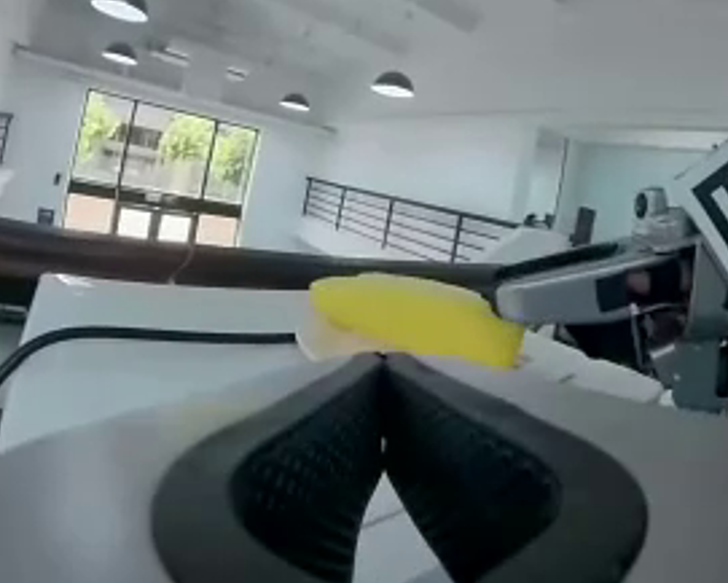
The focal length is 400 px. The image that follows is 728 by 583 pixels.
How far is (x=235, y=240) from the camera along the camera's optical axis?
6.939 m

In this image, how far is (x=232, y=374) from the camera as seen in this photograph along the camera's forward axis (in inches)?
9.46

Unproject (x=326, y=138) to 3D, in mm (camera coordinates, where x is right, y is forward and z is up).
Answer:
(-643, 6342, 2493)

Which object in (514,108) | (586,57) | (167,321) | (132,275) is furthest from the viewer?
(514,108)

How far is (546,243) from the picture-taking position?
142.77 inches

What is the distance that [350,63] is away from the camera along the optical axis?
567.0cm

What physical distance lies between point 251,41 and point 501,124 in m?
4.031

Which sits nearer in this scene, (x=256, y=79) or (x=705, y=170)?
(x=705, y=170)

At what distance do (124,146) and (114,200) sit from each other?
96.5 cm

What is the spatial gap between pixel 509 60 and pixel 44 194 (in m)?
7.438

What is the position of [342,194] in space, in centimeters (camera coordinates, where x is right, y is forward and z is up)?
(-34.2, 618.7, 148.1)

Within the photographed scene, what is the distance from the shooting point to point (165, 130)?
5917 millimetres

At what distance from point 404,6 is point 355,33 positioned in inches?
33.80

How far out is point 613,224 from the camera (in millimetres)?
4812

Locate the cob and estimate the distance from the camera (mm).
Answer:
[417, 323], 296 mm

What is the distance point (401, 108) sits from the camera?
5445mm

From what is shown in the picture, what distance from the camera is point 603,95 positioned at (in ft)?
12.221

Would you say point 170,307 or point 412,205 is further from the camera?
point 412,205
